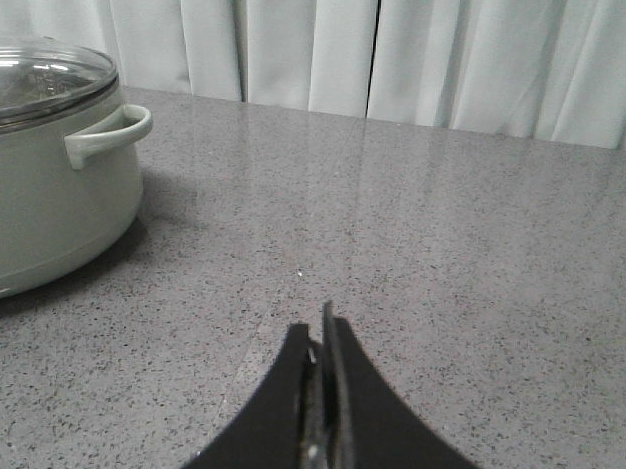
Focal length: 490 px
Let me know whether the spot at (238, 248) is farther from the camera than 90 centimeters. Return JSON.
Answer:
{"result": false}
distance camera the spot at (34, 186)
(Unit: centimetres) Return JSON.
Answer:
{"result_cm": 32.6}
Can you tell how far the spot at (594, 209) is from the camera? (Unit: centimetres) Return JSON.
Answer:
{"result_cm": 54.1}
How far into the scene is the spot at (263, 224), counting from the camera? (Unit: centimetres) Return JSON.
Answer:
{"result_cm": 47.8}
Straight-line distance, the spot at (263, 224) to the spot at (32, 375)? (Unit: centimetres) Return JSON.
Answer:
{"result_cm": 23.0}
